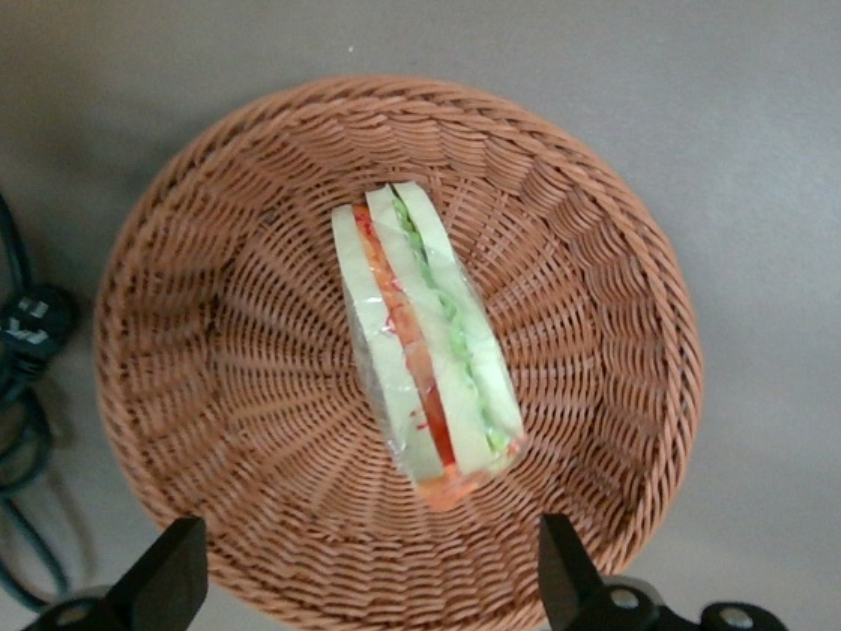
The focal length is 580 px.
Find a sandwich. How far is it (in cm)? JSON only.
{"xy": [422, 349], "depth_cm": 22.2}
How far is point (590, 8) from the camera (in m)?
0.284
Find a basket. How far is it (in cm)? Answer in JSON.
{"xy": [227, 319], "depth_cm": 32.0}
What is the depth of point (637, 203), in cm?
25.2
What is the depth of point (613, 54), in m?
0.288
